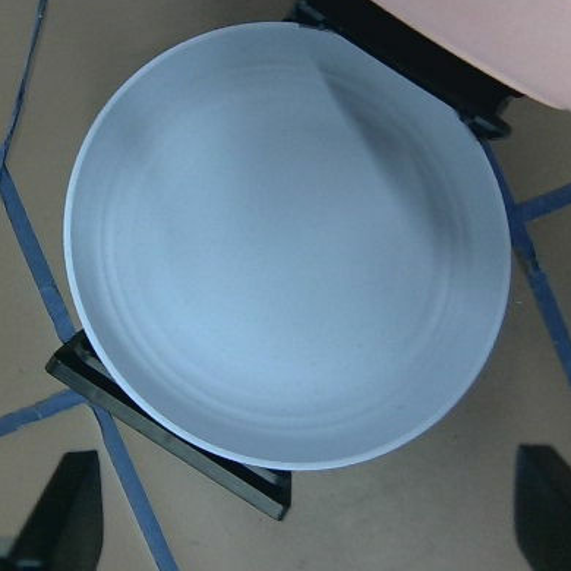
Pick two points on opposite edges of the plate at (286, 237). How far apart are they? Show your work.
Real span: about 20.1 cm
Edge pixels: (90, 127), (476, 375)
Span in the image = sqrt((476 - 90)^2 + (375 - 127)^2) = 459 px
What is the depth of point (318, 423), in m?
0.319
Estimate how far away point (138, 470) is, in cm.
36.1
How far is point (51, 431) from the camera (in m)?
0.361
